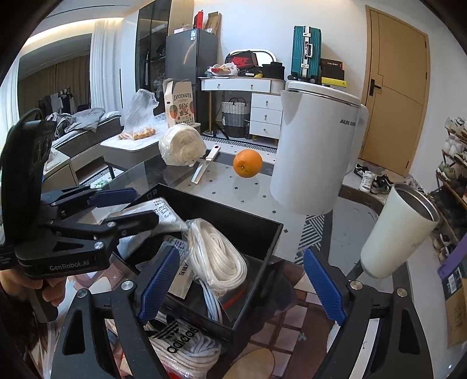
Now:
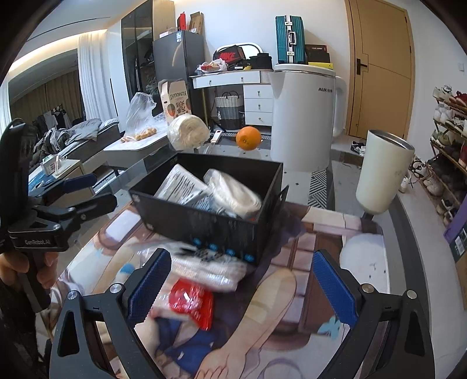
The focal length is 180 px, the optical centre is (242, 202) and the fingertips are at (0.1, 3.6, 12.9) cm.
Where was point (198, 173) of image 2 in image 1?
[179, 212]
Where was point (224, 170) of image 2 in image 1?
[208, 219]
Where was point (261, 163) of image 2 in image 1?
[255, 220]
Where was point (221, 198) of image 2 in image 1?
[198, 264]
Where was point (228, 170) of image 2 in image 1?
[214, 221]
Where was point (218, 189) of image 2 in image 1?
[195, 250]
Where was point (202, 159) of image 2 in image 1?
[185, 197]
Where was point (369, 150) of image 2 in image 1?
[388, 212]
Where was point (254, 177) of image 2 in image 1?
[244, 235]
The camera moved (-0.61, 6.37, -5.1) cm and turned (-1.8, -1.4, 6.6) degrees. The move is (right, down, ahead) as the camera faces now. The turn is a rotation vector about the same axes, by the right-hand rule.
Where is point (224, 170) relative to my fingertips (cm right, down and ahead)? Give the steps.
Match in image 1: (208, 219)
Lens distortion: small
Corrected for the turn = (208, 219) rotated by (1.8, 1.4, -6.6) degrees = (214, 217)
Disparity in y = 217 - 170 = 47 px
Pixels from centre = 217 - 202 = 15 px
Depth = (focal length * move down - pixels from centre * move ahead) / disparity = (180 * 6.37 - 15 * (-5.1)) / 47 = (1146.6 - (-76.5)) / 47 = 1223.1 / 47 = 26.0 cm
Right of the camera = (x - centre x) * depth / focal length = (224 - 242) * 26.0 / 180 = -2.6 cm
Down from the camera = (y - centre y) * depth / focal length = (170 - 202) * 26.0 / 180 = -4.6 cm
From the fingertips = (right, down, depth) - fingertips = (-2.6, -4.6, 26.0) - (0.1, 3.6, 12.9) = (-2.7, -8.2, 13.1) cm
Would closing now pinch that exact spot? no
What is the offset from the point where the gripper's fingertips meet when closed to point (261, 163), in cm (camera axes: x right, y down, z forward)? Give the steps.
Match in image 1: (255, 220)
Lens distortion: small
Corrected for the turn = (255, 220) rotated by (1.8, 1.4, -6.6) degrees = (261, 212)
Disparity in y = 212 - 163 = 49 px
Pixels from centre = 212 - 202 = 10 px
Depth = (focal length * move down - pixels from centre * move ahead) / disparity = (180 * 6.37 - 10 * (-5.1)) / 49 = (1146.6 - (-51)) / 49 = 1197.6 / 49 = 24.4 cm
Right of the camera = (x - centre x) * depth / focal length = (261 - 242) * 24.4 / 180 = 2.6 cm
Down from the camera = (y - centre y) * depth / focal length = (163 - 202) * 24.4 / 180 = -5.3 cm
From the fingertips = (right, down, depth) - fingertips = (2.6, -5.3, 24.4) - (0.1, 3.6, 12.9) = (2.5, -8.9, 11.5) cm
Would closing now pinch that exact spot? no
